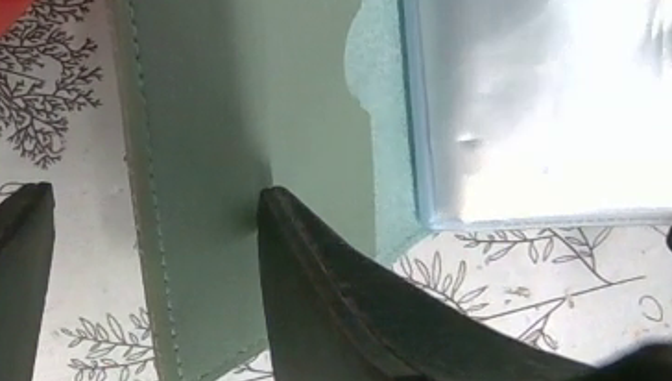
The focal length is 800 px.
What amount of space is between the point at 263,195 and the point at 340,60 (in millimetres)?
40

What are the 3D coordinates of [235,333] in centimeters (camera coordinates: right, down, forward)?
(-2.0, 2.7, 15.3)

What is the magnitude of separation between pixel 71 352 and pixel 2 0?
0.096 m

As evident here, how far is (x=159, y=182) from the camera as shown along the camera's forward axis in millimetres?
132

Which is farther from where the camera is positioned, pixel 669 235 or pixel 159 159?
pixel 669 235

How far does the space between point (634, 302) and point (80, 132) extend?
161 mm

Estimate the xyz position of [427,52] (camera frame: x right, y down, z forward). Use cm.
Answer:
(2.0, -3.1, 18.3)

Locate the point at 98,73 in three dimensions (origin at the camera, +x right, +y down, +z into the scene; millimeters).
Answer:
(-50, -24, 159)

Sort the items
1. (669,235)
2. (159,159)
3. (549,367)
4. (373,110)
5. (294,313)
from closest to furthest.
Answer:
1. (549,367)
2. (294,313)
3. (159,159)
4. (373,110)
5. (669,235)

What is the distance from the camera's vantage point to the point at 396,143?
0.614ft

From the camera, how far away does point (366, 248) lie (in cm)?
18.4

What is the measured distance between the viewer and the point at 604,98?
18.5cm

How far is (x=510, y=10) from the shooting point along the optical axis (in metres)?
0.180

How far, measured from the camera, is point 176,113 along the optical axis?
5.22 inches

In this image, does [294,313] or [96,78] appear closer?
[294,313]

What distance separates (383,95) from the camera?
0.590 feet

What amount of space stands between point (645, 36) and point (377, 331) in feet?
0.395

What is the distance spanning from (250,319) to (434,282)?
7.0cm

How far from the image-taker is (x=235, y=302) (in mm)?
152

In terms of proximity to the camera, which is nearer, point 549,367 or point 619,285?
point 549,367

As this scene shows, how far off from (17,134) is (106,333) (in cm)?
5.3

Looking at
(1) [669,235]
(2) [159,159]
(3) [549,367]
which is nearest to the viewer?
(3) [549,367]

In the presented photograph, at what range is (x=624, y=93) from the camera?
0.604ft
